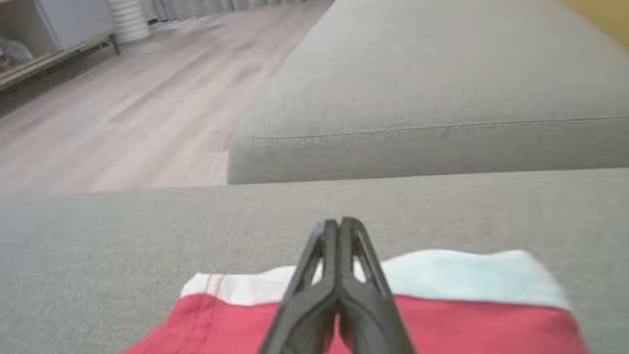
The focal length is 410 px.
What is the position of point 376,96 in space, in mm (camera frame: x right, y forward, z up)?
(77, 503, 99)

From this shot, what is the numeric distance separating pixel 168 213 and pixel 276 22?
275.1 centimetres

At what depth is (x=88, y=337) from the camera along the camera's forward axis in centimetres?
21.1

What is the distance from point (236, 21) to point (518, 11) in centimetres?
270.3

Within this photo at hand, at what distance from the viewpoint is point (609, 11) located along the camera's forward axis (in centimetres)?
67.2

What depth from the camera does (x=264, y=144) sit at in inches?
20.45

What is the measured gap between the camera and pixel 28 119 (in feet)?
6.357

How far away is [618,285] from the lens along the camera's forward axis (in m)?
0.178

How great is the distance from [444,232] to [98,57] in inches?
124.89

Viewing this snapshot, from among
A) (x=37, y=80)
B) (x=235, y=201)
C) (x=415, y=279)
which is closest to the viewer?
(x=415, y=279)

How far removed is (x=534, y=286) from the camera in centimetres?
13.4

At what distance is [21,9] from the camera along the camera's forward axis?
7.504ft

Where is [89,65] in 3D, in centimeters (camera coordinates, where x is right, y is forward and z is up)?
(-146.3, 273.3, 72.4)

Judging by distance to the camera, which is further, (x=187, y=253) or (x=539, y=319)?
(x=187, y=253)

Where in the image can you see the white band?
(465, 277)

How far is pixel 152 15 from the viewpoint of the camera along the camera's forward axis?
3696mm

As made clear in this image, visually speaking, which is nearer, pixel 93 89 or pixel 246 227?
pixel 246 227

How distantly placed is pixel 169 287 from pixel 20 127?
6.718 ft
